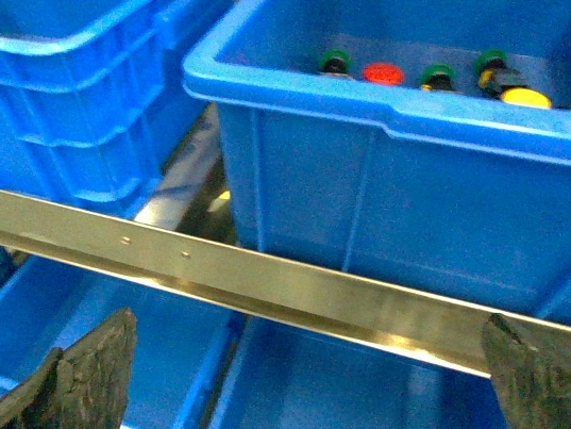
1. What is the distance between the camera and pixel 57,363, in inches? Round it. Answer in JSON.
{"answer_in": 3}
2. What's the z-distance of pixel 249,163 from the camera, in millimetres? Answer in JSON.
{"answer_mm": 271}
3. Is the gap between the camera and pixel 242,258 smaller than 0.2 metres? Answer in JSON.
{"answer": false}
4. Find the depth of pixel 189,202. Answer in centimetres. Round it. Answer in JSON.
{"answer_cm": 37}
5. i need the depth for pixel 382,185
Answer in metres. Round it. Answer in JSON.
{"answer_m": 0.25}
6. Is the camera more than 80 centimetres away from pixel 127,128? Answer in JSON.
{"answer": false}
